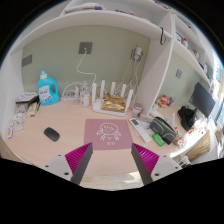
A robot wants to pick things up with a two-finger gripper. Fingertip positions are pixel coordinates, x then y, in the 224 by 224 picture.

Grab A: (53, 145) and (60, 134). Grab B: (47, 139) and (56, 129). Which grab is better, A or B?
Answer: B

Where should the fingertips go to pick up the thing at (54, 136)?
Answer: [[48, 139], [55, 129]]

